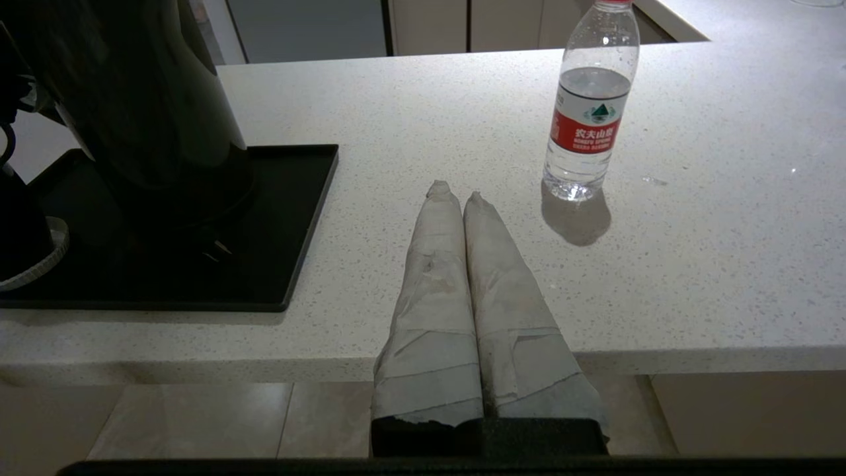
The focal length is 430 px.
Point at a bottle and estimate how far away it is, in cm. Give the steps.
Position in the image: (603, 45)
Edge pixels: (557, 91), (624, 105)
Size in the image = √((624 − 557)² + (105 − 91)²) = 68 px
Actual size ≈ 5.7 cm
Distance from the camera = focal length × actual size ÷ size in the image = 430 × 5.7 ÷ 68 = 36.0 cm
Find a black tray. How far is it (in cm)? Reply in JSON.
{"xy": [113, 273], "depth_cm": 39.5}
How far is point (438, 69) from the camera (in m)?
0.668
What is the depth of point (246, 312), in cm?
36.1
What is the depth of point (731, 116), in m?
0.524
